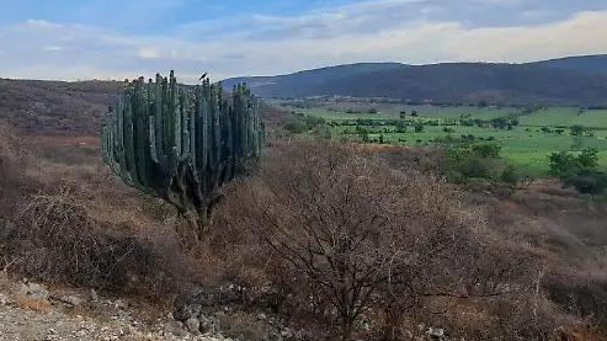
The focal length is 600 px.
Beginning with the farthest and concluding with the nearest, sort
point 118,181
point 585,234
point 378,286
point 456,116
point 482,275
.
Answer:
point 456,116
point 585,234
point 118,181
point 482,275
point 378,286

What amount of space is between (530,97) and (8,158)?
65167mm

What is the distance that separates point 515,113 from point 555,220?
40254mm

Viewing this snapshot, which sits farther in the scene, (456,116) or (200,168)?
(456,116)

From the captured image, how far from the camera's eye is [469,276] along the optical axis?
1053 centimetres

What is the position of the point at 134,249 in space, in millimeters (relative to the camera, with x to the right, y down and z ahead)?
(-2483, 1154, 8914)

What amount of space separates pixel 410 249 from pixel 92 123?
30617mm

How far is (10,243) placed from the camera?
8.72m

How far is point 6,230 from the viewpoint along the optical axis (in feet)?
29.8

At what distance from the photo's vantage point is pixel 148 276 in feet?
29.4

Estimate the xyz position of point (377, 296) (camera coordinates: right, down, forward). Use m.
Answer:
(1.09, 1.85, 9.08)

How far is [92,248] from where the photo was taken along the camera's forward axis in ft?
28.9

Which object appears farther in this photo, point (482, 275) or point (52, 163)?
point (52, 163)

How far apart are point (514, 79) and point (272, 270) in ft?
244

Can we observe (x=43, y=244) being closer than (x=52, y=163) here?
Yes

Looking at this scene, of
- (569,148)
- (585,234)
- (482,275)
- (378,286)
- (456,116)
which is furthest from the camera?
(456,116)

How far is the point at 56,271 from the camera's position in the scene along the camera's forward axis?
27.9 feet

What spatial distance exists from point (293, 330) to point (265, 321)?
1.41 ft

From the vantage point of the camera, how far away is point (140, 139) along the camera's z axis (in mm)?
12211

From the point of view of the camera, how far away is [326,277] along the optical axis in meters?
8.90

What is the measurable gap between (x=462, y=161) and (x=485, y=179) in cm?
147

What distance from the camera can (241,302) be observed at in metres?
9.41

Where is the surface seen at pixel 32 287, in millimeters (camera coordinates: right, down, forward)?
(-3433, 1477, 7677)
